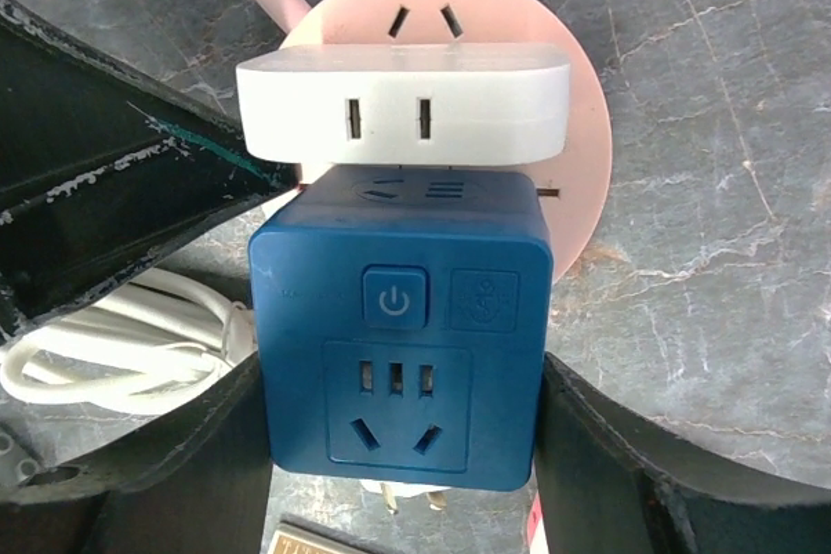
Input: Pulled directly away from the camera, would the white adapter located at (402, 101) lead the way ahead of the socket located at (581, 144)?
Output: no
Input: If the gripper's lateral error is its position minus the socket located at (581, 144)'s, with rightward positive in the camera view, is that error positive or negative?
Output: negative
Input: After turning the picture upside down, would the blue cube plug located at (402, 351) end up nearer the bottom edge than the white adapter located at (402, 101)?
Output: no
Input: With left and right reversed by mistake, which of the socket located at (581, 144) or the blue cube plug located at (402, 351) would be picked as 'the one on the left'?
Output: the socket
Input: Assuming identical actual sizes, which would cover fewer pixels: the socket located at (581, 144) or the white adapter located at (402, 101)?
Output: the socket
